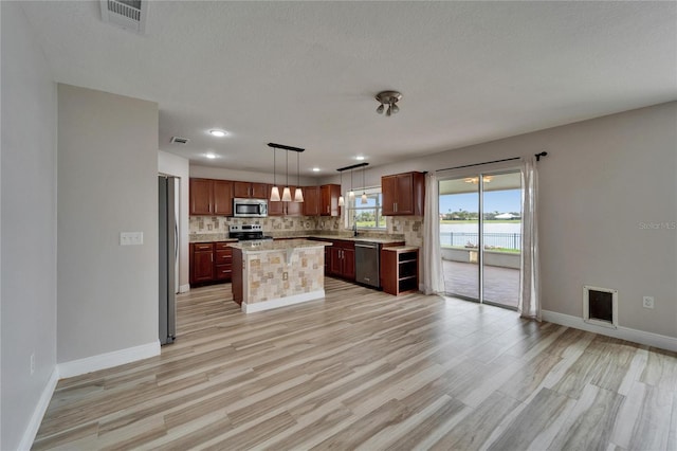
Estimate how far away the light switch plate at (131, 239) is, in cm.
272.9
